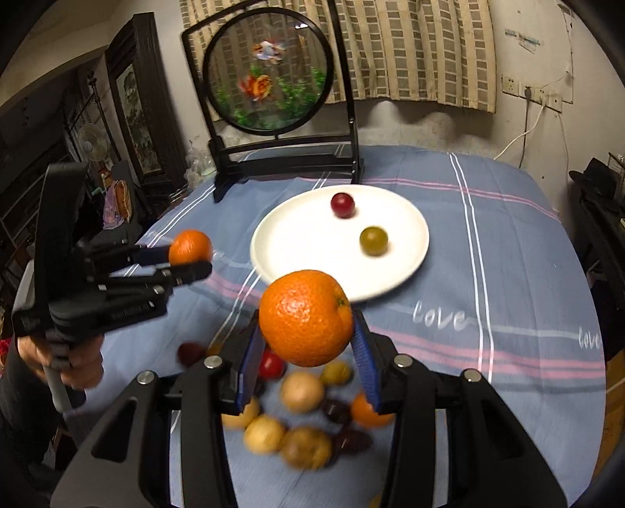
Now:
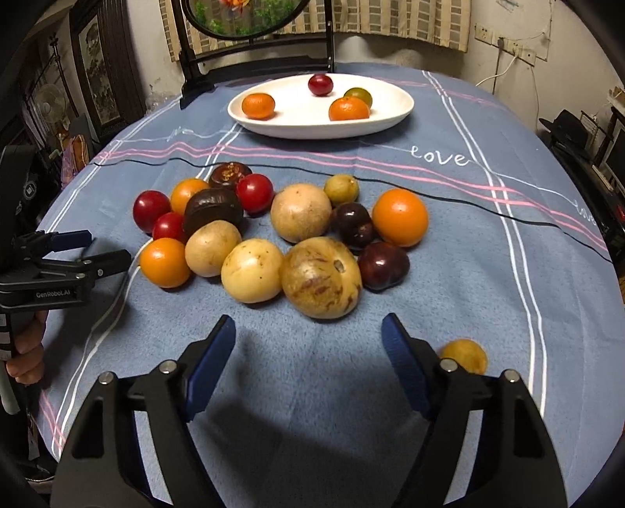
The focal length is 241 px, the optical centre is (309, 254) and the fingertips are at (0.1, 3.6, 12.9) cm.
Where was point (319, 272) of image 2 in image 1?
[299, 454]
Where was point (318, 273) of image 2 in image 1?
[299, 455]
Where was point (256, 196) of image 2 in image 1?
[271, 372]
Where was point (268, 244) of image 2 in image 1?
[274, 427]
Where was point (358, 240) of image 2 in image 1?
[337, 422]
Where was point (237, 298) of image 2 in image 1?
[254, 449]
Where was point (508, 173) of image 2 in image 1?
[508, 322]
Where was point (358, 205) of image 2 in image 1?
[340, 400]
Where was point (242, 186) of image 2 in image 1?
[260, 361]
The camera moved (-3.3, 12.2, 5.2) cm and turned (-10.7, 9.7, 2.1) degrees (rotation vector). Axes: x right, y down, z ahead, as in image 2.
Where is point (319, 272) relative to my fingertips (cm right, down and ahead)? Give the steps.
Same point in image 1: (299, 454)
Lens distortion: too large to triangulate
Depth ≈ 11.1 cm
Right of the camera = (x - centre x) * depth / focal length = (319 - 309) * 11.1 / 241 = 0.5 cm
Down from the camera = (y - centre y) * depth / focal length = (272 - 254) * 11.1 / 241 = 0.8 cm
Offset = (right, down, depth) - fingertips = (0.5, 0.8, 11.1) - (0.1, 3.6, 12.9) = (0.4, -2.8, -1.8) cm
If I closed now, would that point be between the fingertips? no
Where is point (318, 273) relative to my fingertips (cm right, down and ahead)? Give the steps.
Same point in image 1: (299, 455)
Lens distortion: too large to triangulate
Depth ≈ 11.1 cm
Right of the camera = (x - centre x) * depth / focal length = (318 - 309) * 11.1 / 241 = 0.4 cm
Down from the camera = (y - centre y) * depth / focal length = (273 - 254) * 11.1 / 241 = 0.9 cm
Offset = (right, down, depth) - fingertips = (0.4, 0.9, 11.1) - (0.1, 3.6, 12.9) = (0.3, -2.7, -1.8) cm
If I closed now, would that point be between the fingertips? no
